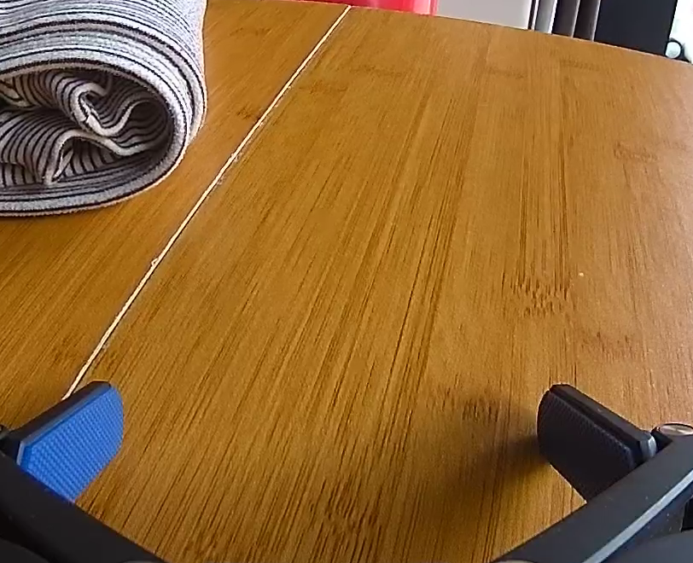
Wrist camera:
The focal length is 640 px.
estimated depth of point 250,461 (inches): 6.0
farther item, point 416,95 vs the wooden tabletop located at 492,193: point 416,95
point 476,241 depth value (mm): 213
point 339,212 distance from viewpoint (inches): 8.8
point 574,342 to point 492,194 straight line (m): 0.074
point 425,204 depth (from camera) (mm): 228
